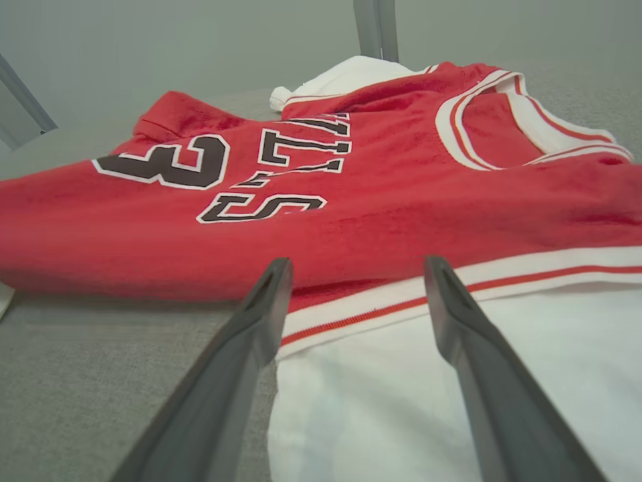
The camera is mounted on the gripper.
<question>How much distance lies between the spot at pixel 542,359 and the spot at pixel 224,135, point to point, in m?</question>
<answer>Measured in 3D, the distance from the spot at pixel 542,359 to the spot at pixel 224,135 is 0.220 m.</answer>
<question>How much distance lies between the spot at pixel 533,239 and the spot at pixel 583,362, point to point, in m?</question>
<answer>Measured in 3D, the distance from the spot at pixel 533,239 to the spot at pixel 583,362 is 0.051 m.</answer>
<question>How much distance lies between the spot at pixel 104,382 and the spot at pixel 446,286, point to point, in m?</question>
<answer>Measured in 3D, the distance from the spot at pixel 104,382 to the spot at pixel 446,286 is 0.172 m.</answer>
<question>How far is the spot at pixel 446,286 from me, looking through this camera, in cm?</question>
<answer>From the lens, the spot at pixel 446,286 is about 8.8 cm away.</answer>
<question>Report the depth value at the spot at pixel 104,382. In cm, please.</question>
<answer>Looking through the camera, the spot at pixel 104,382 is about 16.8 cm away.</answer>
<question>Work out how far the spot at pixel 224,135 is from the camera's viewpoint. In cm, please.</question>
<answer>The camera is separated from the spot at pixel 224,135 by 23.0 cm.</answer>
